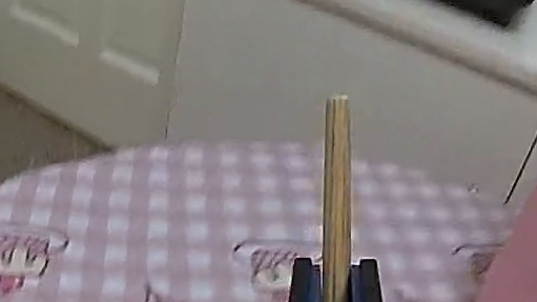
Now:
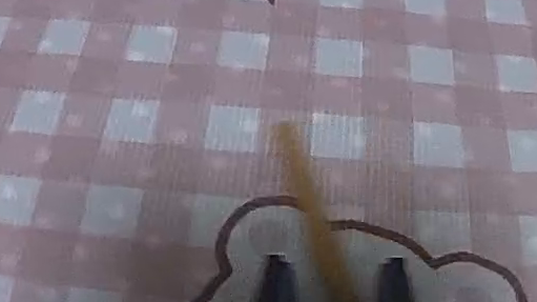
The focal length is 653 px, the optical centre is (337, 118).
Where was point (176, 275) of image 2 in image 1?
out of view
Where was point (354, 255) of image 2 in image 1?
out of view
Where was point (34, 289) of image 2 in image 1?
out of view
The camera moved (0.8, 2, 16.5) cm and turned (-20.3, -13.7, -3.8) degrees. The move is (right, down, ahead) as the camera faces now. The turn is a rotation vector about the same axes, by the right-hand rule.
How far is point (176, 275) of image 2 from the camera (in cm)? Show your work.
In image 1: out of view, so can't triangulate
Estimated depth ≈ 12.6 cm
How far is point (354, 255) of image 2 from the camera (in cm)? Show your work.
In image 1: out of view, so can't triangulate
Estimated depth ≈ 13.3 cm
